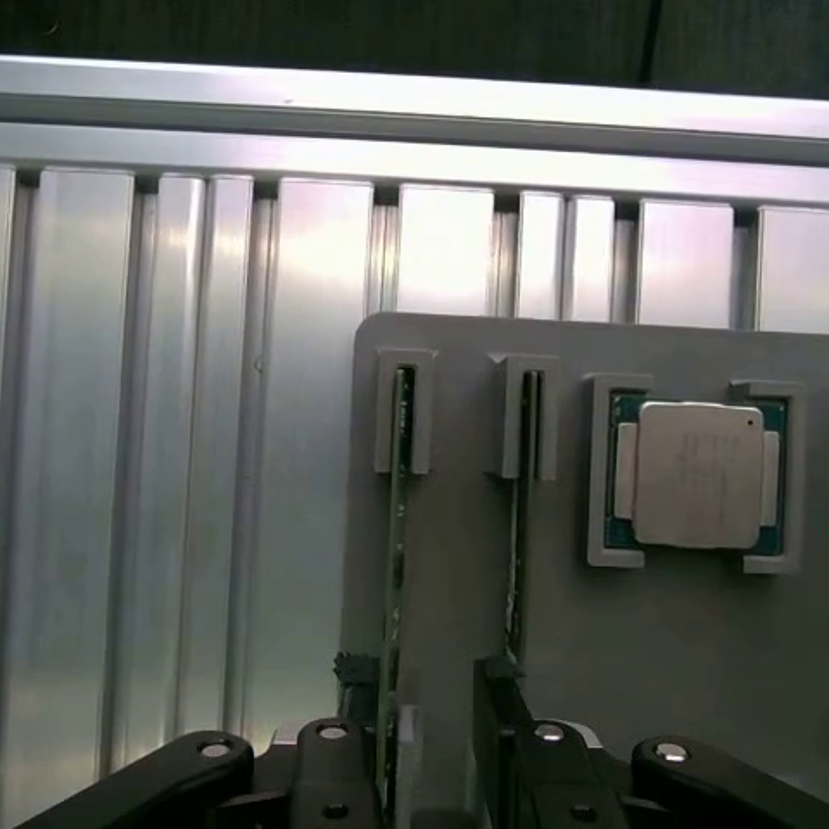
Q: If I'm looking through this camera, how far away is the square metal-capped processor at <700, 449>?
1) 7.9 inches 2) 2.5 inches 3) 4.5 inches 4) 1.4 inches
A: 1) 7.9 inches
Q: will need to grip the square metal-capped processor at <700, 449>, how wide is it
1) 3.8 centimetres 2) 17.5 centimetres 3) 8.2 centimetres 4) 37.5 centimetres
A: 1) 3.8 centimetres
